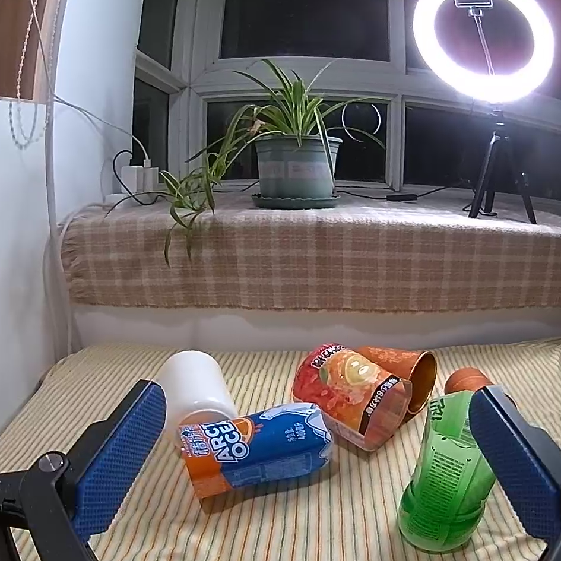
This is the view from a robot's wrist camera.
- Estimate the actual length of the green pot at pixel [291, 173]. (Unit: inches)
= 4.9
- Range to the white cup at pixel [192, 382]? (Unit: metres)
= 0.327
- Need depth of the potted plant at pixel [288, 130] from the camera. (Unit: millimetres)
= 542
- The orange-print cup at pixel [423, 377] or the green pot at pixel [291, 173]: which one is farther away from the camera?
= green pot
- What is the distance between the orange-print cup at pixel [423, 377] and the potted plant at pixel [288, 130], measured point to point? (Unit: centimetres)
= 41.3
